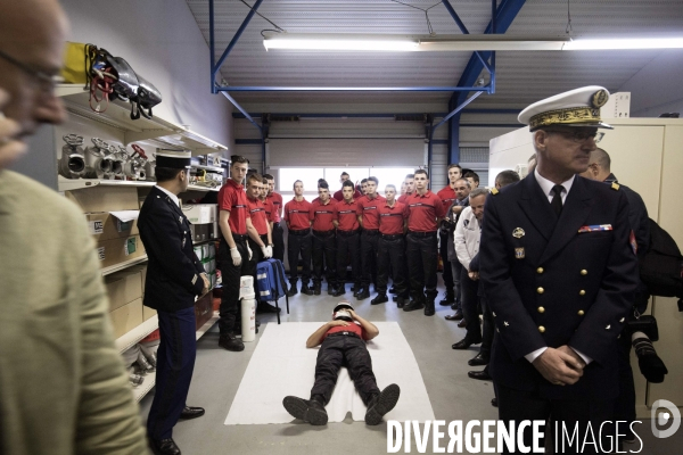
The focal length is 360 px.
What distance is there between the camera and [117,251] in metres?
2.60

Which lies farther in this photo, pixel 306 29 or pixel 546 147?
pixel 306 29

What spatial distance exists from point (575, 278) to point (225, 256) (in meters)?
3.28

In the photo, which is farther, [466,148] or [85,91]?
[466,148]

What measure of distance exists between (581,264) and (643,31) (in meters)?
7.66

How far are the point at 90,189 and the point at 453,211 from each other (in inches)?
148

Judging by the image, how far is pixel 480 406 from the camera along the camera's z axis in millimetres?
2748

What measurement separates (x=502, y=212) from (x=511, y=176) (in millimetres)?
1628

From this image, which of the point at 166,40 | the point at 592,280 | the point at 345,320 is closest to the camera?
the point at 592,280

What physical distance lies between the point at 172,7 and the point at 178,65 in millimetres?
779

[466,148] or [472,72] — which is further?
[466,148]

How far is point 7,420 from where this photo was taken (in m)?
0.38

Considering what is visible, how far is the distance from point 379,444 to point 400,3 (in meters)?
6.13

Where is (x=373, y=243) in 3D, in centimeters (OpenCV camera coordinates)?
(56, 29, 619)

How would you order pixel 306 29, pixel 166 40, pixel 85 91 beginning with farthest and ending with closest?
1. pixel 306 29
2. pixel 166 40
3. pixel 85 91

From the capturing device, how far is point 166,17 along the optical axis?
4.97 metres

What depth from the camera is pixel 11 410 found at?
385mm

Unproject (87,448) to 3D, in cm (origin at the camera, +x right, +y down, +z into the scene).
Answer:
(-36, 32, 51)

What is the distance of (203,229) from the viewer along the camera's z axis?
4203 millimetres

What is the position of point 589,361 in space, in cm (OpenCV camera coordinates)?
(94, 51, 135)

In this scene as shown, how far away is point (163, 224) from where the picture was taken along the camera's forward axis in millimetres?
2164

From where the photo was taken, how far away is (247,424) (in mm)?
2496

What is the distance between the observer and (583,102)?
4.59 feet
